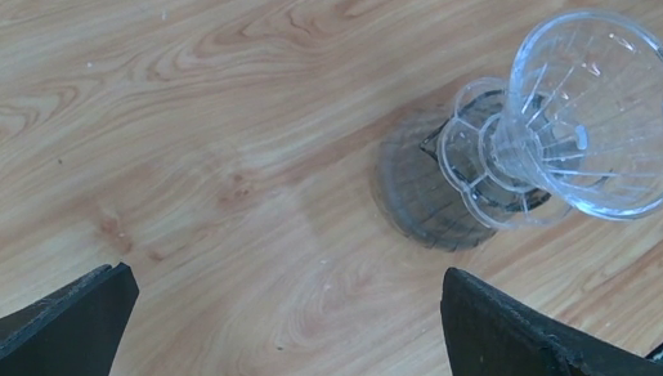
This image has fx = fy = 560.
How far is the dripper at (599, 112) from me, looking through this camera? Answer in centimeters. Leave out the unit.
32.3

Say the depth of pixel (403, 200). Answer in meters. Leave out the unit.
0.390

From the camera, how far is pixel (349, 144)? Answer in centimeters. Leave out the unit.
42.1

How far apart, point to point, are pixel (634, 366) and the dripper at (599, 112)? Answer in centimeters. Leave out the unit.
26.4

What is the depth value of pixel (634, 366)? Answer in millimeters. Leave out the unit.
89

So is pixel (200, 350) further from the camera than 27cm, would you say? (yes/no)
yes

